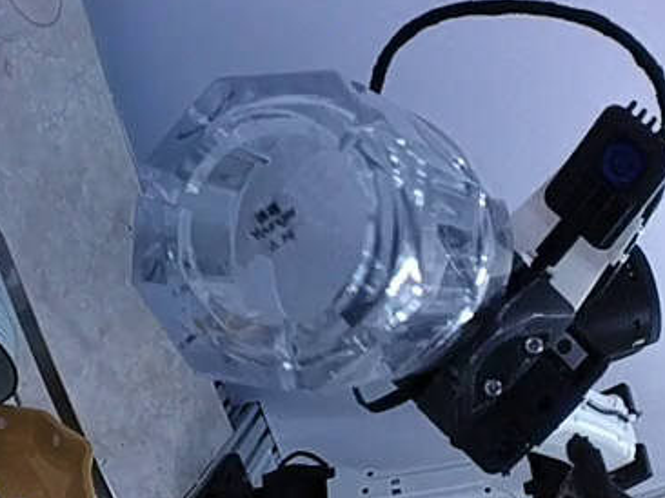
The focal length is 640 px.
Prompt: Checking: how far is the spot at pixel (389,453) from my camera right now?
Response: 33.3 inches

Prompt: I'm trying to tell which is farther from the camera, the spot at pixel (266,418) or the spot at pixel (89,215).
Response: the spot at pixel (266,418)

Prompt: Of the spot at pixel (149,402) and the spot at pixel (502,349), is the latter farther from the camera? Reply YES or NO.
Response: NO

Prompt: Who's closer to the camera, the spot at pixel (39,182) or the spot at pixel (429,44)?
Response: the spot at pixel (39,182)

